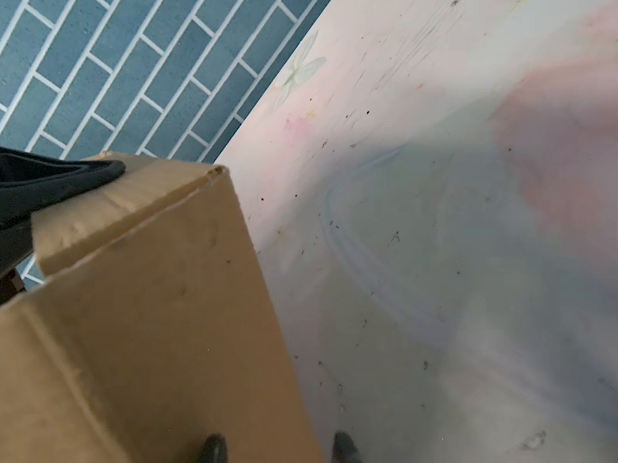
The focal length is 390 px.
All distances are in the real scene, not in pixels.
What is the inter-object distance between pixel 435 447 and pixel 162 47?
556mm

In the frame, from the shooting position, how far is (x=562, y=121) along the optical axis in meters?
0.19

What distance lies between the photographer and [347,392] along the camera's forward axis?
0.20 meters

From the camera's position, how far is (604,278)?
5.86 inches

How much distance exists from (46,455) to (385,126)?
269 millimetres

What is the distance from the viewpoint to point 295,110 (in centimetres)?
43.0

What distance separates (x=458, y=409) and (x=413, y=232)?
9.0cm

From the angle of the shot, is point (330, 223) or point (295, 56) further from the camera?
point (295, 56)

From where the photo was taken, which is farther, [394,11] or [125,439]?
[394,11]

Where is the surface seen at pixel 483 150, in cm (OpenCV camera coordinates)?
(9.0, -4.0, 21.6)

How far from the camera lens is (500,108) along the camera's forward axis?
22.1 cm

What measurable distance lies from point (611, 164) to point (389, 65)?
20.0 centimetres

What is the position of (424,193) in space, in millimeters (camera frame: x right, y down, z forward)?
(64, -20, 231)

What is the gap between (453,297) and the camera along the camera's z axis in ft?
0.61

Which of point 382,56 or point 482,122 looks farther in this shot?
point 382,56

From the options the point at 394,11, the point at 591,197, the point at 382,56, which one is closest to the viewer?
the point at 591,197

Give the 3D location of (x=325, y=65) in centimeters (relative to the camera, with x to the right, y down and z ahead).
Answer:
(1.7, -16.7, 42.9)

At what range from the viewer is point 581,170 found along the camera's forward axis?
17.4 centimetres

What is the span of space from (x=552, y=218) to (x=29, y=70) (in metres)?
0.61

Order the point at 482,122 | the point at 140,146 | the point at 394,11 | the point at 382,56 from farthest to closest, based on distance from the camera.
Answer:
1. the point at 140,146
2. the point at 394,11
3. the point at 382,56
4. the point at 482,122

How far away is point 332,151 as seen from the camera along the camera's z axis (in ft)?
1.08

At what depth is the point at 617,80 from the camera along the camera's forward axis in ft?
0.60

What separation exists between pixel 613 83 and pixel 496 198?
63 millimetres
